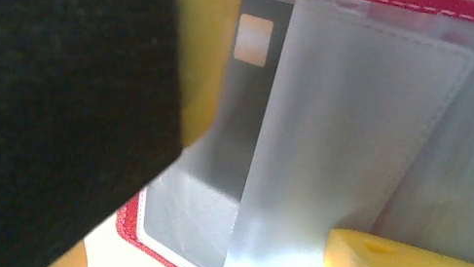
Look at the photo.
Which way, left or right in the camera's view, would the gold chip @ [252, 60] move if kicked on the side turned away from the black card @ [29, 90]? Left
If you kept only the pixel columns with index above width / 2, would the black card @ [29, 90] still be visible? No
